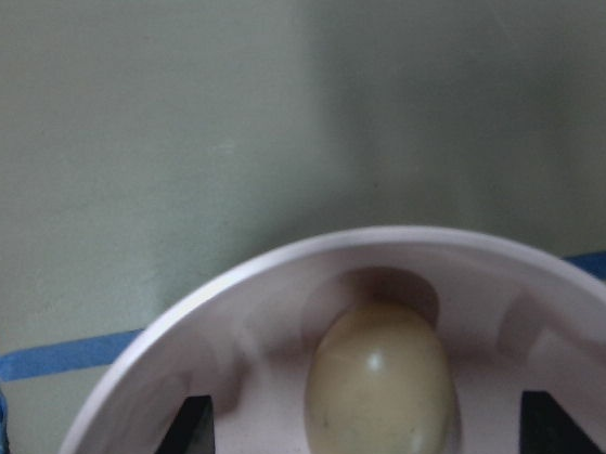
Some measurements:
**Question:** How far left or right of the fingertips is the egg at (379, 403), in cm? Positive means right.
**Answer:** +0.3

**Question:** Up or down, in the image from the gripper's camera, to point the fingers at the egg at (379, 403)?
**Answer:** up

